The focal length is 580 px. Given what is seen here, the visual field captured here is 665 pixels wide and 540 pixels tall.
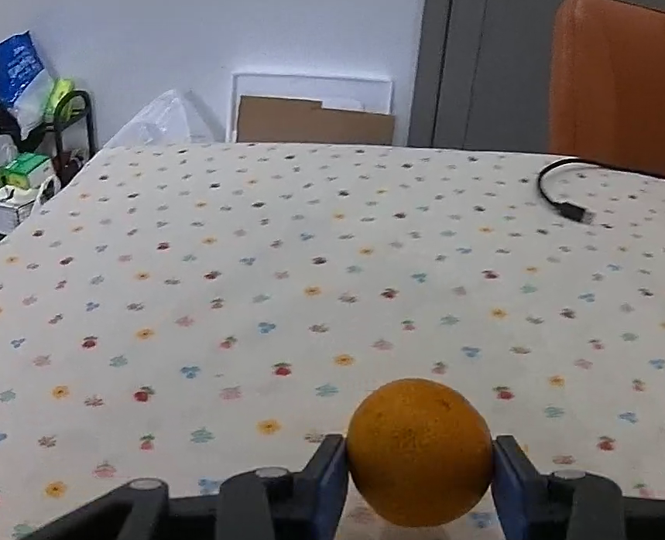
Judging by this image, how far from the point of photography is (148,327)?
0.821 ft

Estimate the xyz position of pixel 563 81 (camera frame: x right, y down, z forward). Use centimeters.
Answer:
(21.2, -18.3, 49.5)

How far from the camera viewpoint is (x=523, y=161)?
44.4 centimetres

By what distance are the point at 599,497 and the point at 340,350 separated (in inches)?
6.35

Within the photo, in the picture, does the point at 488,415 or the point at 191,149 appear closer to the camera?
the point at 488,415

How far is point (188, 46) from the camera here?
1.582m

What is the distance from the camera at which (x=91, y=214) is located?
1.137ft

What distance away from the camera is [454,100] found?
62.56 inches

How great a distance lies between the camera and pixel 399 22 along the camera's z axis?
1.514 meters

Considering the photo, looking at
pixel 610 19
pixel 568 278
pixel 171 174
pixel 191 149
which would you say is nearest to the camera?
pixel 568 278

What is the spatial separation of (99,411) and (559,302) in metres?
0.220

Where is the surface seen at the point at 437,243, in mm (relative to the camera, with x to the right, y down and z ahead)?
(59, -15, 324)

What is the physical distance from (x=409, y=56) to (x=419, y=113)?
0.170m

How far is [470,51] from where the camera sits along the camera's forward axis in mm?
1514

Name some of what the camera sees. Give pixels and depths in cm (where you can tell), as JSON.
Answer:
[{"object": "flower-print counter", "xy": [275, 292], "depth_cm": 27.6}, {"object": "black cable", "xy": [581, 213]}]

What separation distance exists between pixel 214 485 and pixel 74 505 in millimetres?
49

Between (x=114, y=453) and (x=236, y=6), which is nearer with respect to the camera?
(x=114, y=453)

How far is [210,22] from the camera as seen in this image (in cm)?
154.4
